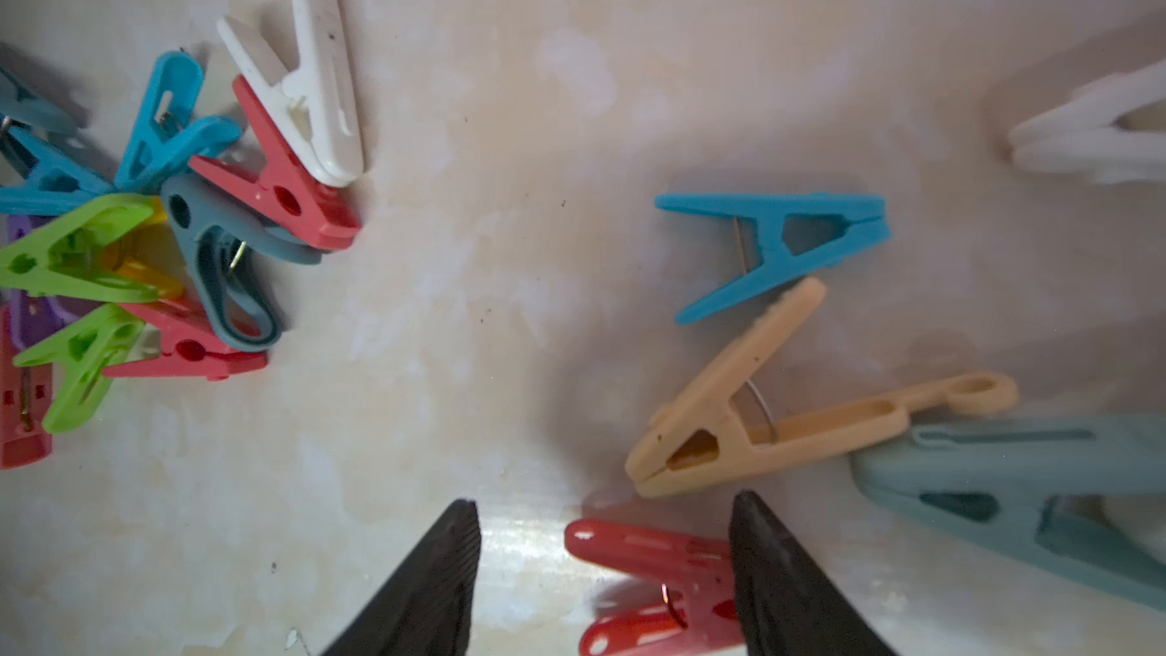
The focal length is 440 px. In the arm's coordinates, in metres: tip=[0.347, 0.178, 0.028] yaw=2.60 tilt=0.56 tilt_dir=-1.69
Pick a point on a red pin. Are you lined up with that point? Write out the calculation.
Red pin: pixel (705, 607)
Where the gripper would land: (630, 490)
Offset right in the image: about 0.020 m
Offset up in the image: about -0.021 m
Image right, in the arm's axes = (cos(yaw), sin(yaw)) = (cos(2.60), sin(2.60)) = (-0.857, 0.516)
Image up, in the arm's axes = (-sin(yaw), cos(yaw)) = (-0.516, -0.857)
Move = offset right * image right + offset up * image up = 0.020 * (-0.857, 0.516) + (-0.021) * (-0.516, -0.857) = (-0.006, 0.028) m
New position = tip + move = (0.347, 0.178) + (-0.006, 0.028) = (0.341, 0.206) m
Length of the move = sqrt((-0.006)^2 + 0.028^2) = 0.029 m
Lined up (within 0.02 m)? 0.029 >= 0.02, so no
